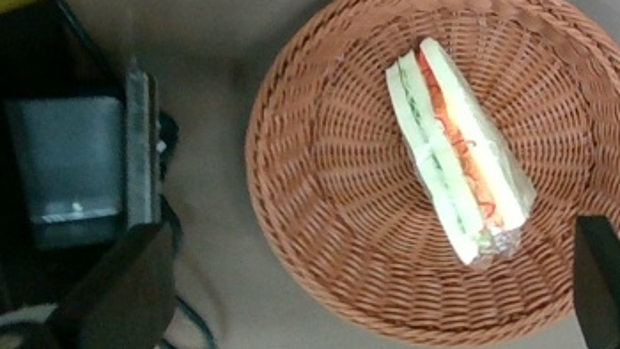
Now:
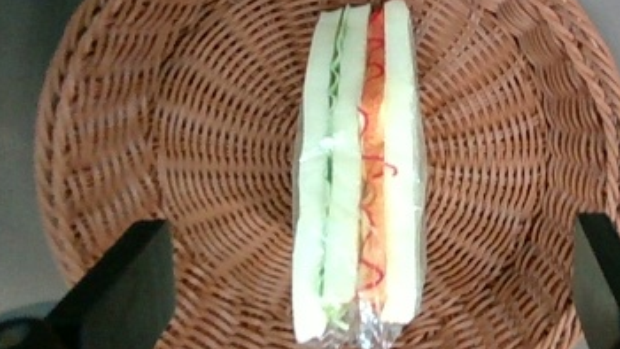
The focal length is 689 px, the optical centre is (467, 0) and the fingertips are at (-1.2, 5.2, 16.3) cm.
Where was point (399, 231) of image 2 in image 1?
[492, 176]
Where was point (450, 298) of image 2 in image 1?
[566, 205]
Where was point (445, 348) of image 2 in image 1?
[556, 244]
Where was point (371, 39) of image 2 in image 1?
[423, 71]
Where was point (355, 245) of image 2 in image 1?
[471, 196]
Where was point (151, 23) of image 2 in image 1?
[290, 129]
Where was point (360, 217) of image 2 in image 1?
[466, 179]
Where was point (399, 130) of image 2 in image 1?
[465, 118]
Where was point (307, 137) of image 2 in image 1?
[414, 149]
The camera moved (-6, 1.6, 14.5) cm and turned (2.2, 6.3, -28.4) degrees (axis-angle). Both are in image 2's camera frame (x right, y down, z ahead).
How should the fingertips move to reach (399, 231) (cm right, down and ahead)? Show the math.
Match in image 1: (492, 176)
Lens distortion: small
Corrected for the turn = (492, 176) rotated by (-2.2, -6.3, 28.4) degrees = (324, 177)
Shift in x = 324 − 399 = -75 px
Pixels from centre = 324 − 467 = -143 px
Depth = (focal length × move right − pixels from centre × move ahead) ÷ shift = (689 × (-6) − (-143) × 14.5) ÷ (-75) = (-4134 − (-2073.5)) ÷ (-75) = -2060.5 ÷ (-75) = 27.5 cm
Right of the camera = (x − centre x) × depth ÷ focal length = (399 − 467) × 27.5 ÷ 689 = -2.7 cm
Down from the camera = (y − centre y) × depth ÷ focal length = (231 − 0) × 27.5 ÷ 689 = 9.2 cm
From the fingertips = (right, down, depth) − fingertips = (-2.7, 9.2, 27.5) − (-1.2, 5.2, 16.3) = (-1.5, 4.0, 11.2) cm
Between the fingers? no
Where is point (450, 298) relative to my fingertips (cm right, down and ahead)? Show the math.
Match in image 1: (566, 205)
Lens distortion: small
Corrected for the turn = (566, 205) rotated by (-2.2, -6.3, 28.4) degrees = (377, 237)
Shift in x = 377 − 450 = -73 px
Pixels from centre = 377 − 467 = -90 px
Depth = (focal length × move right − pixels from centre × move ahead) ÷ shift = (689 × (-6) − (-90) × 14.5) ÷ (-73) = (-4134 − (-1305)) ÷ (-73) = -2829 ÷ (-73) = 38.8 cm
Right of the camera = (x − centre x) × depth ÷ focal length = (450 − 467) × 38.8 ÷ 689 = -1.0 cm
Down from the camera = (y − centre y) × depth ÷ focal length = (298 − 0) × 38.8 ÷ 689 = 16.8 cm
From the fingertips = (right, down, depth) − fingertips = (-1.0, 16.8, 38.8) − (-1.2, 5.2, 16.3) = (0.2, 11.6, 22.5) cm
Between the fingers? no
